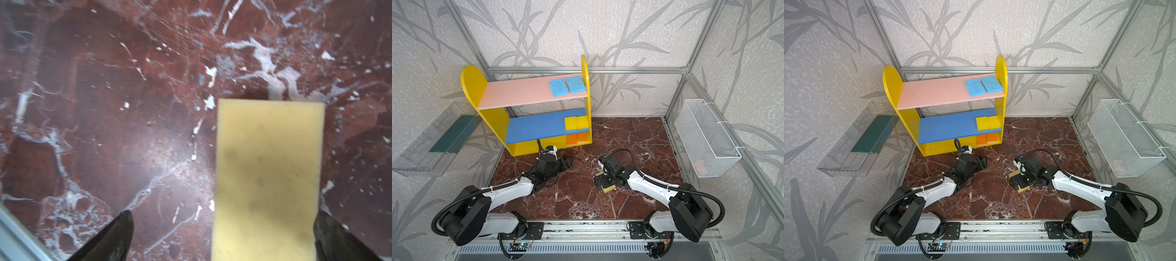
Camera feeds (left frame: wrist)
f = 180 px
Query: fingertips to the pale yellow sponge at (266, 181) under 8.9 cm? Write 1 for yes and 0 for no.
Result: 1
